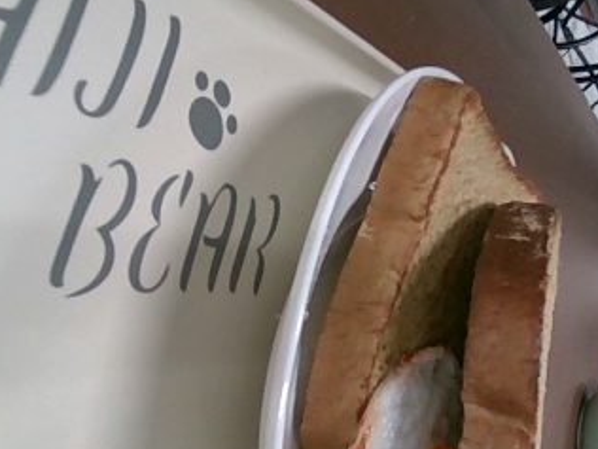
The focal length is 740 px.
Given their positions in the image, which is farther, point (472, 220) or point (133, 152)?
point (472, 220)

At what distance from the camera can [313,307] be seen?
198 millimetres

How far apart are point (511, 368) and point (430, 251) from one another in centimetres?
3.8

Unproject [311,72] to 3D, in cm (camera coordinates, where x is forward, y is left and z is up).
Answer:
(23.1, -0.4, 4.7)

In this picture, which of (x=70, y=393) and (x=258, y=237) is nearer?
(x=70, y=393)

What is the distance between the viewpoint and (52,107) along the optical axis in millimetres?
147

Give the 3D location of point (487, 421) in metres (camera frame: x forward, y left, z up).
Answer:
(0.190, -0.049, -0.052)

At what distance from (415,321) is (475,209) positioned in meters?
0.044

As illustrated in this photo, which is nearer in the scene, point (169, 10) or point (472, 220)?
point (169, 10)

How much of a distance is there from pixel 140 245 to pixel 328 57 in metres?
0.099

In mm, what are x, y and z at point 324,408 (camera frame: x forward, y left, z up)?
(181, -6, -46)

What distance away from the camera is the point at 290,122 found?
223mm

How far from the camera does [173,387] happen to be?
0.184 metres

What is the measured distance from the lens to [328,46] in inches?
9.16

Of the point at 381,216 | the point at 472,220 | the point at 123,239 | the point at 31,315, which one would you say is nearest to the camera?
the point at 31,315

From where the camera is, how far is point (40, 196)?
146mm

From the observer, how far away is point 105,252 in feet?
0.530

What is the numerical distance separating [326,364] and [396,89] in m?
0.074

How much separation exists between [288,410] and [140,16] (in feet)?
0.324

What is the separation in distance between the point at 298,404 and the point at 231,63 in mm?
91

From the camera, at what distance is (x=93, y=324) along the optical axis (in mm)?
160

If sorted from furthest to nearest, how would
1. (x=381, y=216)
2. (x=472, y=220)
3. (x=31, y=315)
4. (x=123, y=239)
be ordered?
(x=472, y=220) > (x=381, y=216) > (x=123, y=239) > (x=31, y=315)

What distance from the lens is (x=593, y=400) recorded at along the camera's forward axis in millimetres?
743
